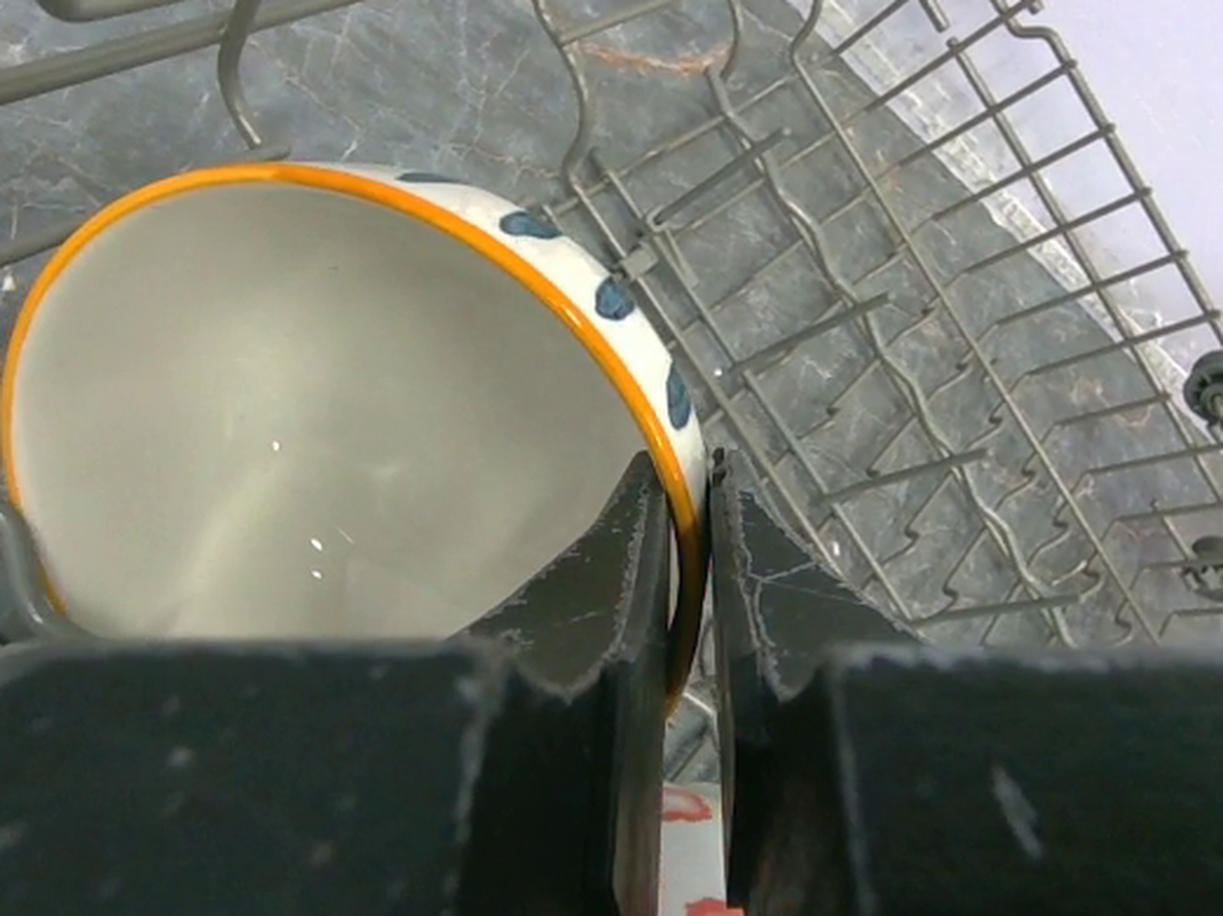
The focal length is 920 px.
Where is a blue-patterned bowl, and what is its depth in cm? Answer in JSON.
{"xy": [319, 399], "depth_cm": 16.5}
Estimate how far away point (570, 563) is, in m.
0.096
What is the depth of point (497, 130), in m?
0.299
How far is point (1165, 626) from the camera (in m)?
0.448
